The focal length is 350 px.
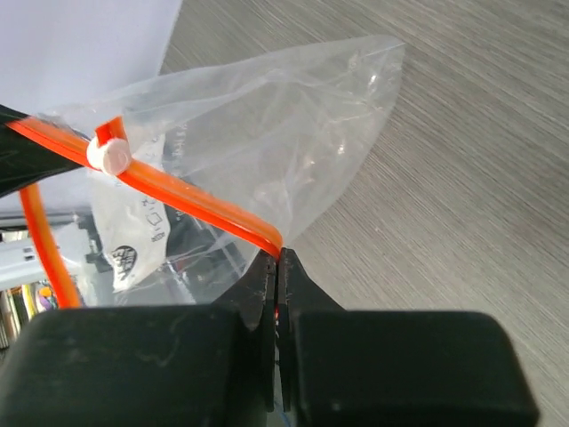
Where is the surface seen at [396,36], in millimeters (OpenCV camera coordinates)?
(101, -160, 315)

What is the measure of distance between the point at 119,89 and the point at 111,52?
6.3 centimetres

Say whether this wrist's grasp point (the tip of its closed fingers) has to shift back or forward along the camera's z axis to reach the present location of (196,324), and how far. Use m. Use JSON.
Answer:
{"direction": "back", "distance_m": 0.115}

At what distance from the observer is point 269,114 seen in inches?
16.67

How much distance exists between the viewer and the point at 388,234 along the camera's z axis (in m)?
0.33

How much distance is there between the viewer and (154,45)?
0.62 m

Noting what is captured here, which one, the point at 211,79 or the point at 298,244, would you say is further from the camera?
the point at 211,79

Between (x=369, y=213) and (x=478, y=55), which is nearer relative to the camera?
(x=478, y=55)

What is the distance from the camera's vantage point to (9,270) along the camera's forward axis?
15.46 inches

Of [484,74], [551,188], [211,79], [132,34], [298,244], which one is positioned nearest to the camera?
[551,188]

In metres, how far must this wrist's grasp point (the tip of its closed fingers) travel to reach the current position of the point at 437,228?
0.20

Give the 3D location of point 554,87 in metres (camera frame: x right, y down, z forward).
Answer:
(0.188, -0.088, 0.242)

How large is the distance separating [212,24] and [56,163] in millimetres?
370

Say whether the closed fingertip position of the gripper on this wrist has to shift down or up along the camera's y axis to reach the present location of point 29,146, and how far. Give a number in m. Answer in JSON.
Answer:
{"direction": "up", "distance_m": 0.056}

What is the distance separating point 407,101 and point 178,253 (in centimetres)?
41.3

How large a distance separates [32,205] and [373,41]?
311 mm

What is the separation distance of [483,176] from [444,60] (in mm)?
103

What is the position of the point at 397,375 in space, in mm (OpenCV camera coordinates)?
(10, 15, 31)

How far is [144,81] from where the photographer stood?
61.9 centimetres

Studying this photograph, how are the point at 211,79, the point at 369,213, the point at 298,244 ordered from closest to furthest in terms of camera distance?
the point at 369,213, the point at 298,244, the point at 211,79

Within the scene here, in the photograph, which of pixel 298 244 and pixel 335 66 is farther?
pixel 298 244

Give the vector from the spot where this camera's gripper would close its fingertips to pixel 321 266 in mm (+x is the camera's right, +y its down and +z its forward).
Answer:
(43, 42, 242)

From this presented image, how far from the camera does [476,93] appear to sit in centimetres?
27.5

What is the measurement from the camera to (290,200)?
410 millimetres

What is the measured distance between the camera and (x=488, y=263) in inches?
10.91

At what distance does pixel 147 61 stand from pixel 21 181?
0.52 meters

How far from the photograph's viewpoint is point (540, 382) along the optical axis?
259 millimetres
